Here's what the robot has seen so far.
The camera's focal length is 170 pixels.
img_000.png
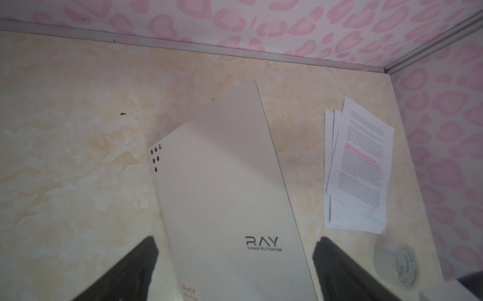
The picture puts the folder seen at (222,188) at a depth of 0.188 metres.
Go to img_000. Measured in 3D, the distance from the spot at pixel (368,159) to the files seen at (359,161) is 0.039 metres.
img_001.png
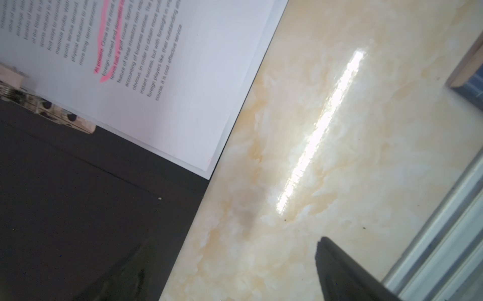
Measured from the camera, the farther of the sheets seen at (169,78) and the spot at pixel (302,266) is the spot at pixel (302,266).
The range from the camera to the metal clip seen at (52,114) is 0.140 metres.
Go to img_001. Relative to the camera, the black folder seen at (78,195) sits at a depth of 0.155 metres.
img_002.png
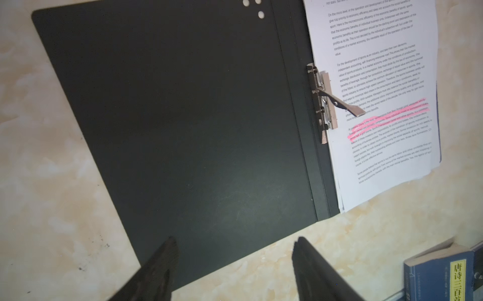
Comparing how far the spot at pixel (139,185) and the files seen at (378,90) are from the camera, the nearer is the spot at pixel (139,185).
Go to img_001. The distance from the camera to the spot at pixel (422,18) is 0.117 metres.
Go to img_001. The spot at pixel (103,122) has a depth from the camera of 0.140 metres.
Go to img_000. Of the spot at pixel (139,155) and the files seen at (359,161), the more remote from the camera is the files seen at (359,161).
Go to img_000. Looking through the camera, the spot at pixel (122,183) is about 0.296 metres away.
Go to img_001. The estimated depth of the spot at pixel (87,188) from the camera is 0.153 metres.
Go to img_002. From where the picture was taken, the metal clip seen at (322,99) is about 0.221 metres away.
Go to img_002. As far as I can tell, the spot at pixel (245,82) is 0.202 metres from the camera.
